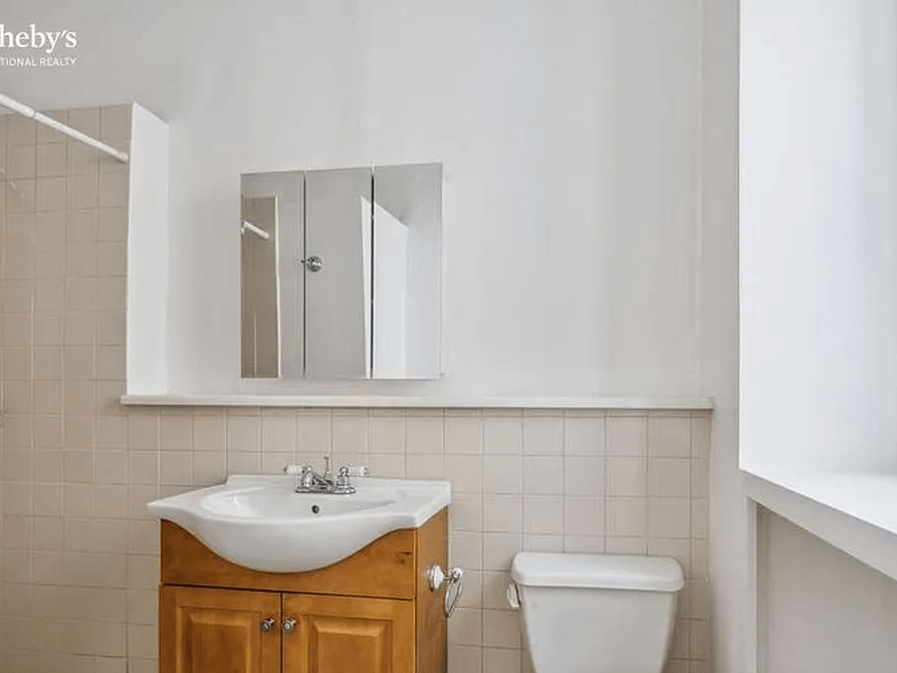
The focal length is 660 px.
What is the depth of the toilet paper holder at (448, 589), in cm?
179.0
